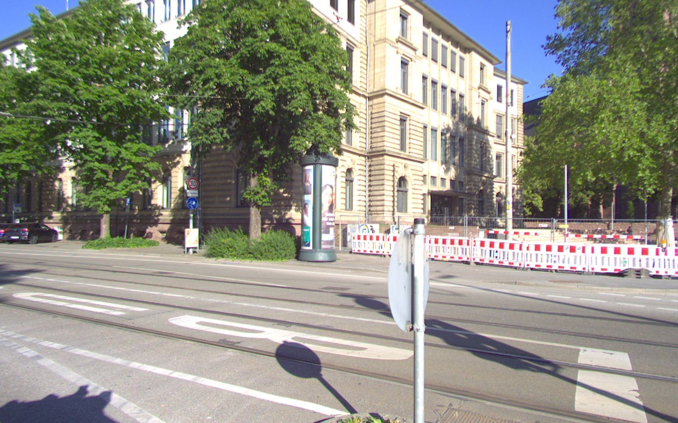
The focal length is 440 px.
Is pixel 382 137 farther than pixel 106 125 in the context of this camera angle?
Yes

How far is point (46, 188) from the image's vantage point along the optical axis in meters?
40.1

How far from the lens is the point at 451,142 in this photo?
42.5 metres

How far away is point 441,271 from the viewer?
51.2 ft

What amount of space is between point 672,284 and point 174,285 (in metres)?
13.5

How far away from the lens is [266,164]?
21.2m

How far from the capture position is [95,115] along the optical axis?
23.9 m

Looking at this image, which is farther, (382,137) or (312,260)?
(382,137)

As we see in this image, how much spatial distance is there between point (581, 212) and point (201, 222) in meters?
65.9

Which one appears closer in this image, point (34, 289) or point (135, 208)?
point (34, 289)

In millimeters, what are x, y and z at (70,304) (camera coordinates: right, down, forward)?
(-4949, 1673, 8064)

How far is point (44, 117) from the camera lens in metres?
22.2

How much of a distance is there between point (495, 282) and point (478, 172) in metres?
33.3

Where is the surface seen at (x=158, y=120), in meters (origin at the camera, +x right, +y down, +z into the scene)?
(-11.85, -5.79, 28.79)

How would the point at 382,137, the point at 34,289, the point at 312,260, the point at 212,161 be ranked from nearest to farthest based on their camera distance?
the point at 34,289 < the point at 312,260 < the point at 212,161 < the point at 382,137

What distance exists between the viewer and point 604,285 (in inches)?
457

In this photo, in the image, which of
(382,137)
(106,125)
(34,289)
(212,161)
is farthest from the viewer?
(382,137)

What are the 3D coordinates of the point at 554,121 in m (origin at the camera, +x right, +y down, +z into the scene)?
(13.32, -5.44, 26.99)

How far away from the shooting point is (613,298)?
9.66 m

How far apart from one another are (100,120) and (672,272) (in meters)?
28.4

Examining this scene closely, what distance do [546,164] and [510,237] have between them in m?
11.9

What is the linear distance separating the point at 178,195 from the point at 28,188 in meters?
22.1

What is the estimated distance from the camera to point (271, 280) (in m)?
12.1
